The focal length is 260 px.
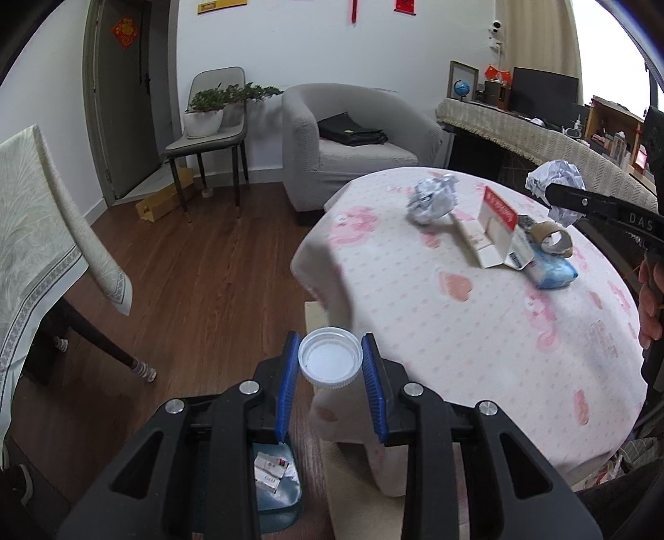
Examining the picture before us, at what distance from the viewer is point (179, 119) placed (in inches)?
47.80

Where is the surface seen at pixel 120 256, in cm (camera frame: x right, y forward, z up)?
(-109.7, 100.3, 9.6)

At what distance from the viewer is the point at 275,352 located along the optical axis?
0.707 metres

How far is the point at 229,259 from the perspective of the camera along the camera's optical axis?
1008mm

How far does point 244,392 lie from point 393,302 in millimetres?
119

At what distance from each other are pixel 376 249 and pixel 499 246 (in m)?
0.124

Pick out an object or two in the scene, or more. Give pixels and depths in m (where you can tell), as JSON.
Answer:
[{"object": "potted plant", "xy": [211, 111], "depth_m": 0.972}, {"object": "cardboard tape core", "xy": [552, 239]}, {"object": "blue tissue pack", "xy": [554, 270]}, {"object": "bin", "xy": [277, 497]}, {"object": "cloth-covered table", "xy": [37, 232]}, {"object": "grey armchair", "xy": [360, 158], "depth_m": 0.991}]

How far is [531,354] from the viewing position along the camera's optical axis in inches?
5.18

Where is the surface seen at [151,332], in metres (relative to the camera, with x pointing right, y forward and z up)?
(-0.614, 0.708, -0.199)

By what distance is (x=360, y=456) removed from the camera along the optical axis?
393mm

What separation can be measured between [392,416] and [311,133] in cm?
98.0

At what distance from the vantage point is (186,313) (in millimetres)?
786

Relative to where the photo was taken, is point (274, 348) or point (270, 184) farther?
point (270, 184)

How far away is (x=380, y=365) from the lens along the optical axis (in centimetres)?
9.1

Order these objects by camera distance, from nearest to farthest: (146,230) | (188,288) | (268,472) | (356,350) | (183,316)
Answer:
(356,350) < (268,472) < (183,316) < (188,288) < (146,230)

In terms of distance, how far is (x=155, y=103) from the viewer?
171.3cm

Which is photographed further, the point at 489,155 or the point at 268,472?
the point at 489,155

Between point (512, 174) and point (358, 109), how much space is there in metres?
1.121
